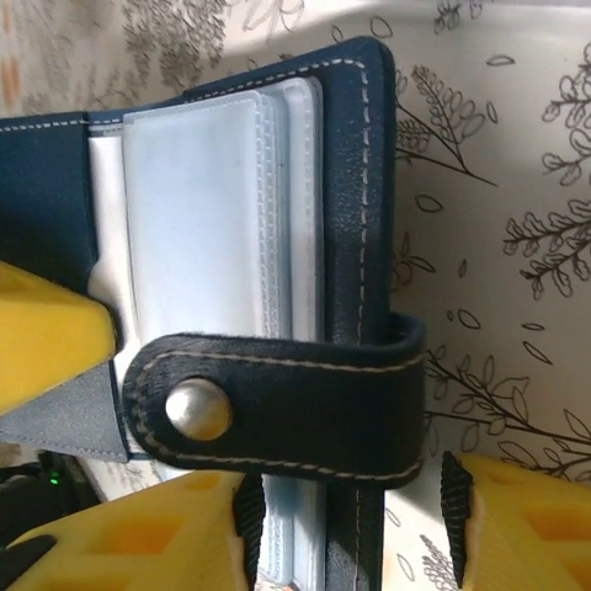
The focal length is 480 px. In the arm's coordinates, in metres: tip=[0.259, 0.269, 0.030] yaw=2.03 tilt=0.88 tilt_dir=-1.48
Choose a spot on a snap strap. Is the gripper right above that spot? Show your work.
Snap strap: at (276, 413)
Spot straight below the gripper: (353, 478)
Offset right in the picture: about 0.013 m, after correcting for the viewing angle (in raw pixels, the point is left of the landing spot)
Offset up in the picture: about 0.025 m
Picture right, in the arm's axes = (cos(yaw), sin(yaw)) = (cos(2.03), sin(2.03)) = (-0.443, 0.896)
Picture up, in the arm's axes = (-sin(yaw), cos(yaw)) = (-0.896, -0.443)
Move = offset right * picture right + offset up * picture up = 0.013 * (-0.443, 0.896) + 0.025 * (-0.896, -0.443) = (-0.028, 0.001) m
New position = tip + move = (0.259, 0.269) + (-0.028, 0.001) = (0.231, 0.270) m
Length of the move = sqrt((-0.028)^2 + 0.001^2) = 0.028 m
Lined up (within 0.02 m)? 0.028 >= 0.02, so no
